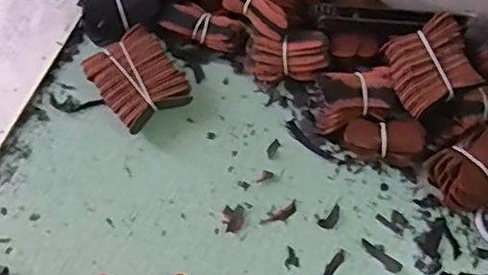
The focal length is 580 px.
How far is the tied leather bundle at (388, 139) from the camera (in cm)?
57.0
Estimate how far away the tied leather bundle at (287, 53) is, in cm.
59.1
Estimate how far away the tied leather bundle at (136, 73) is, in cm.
57.5
